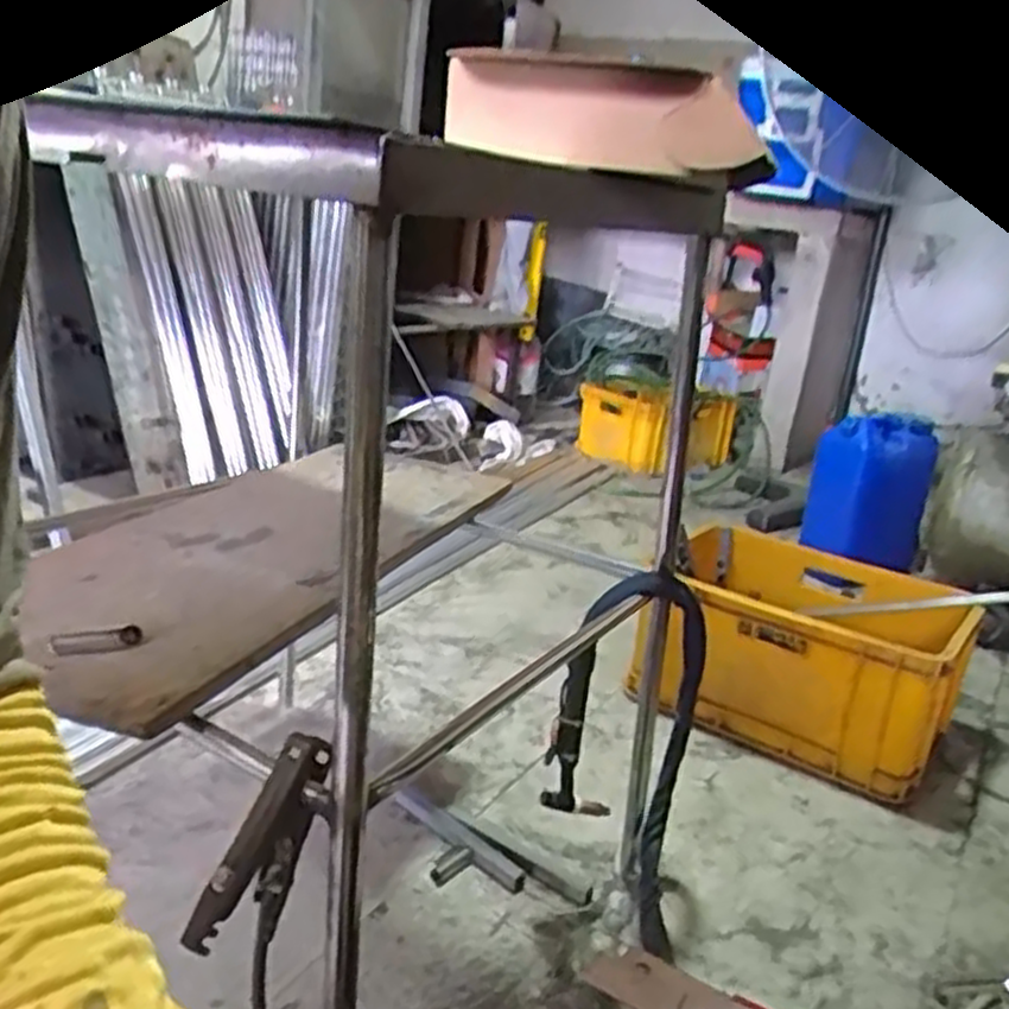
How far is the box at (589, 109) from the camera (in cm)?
68.1
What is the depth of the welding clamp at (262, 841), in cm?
65.3
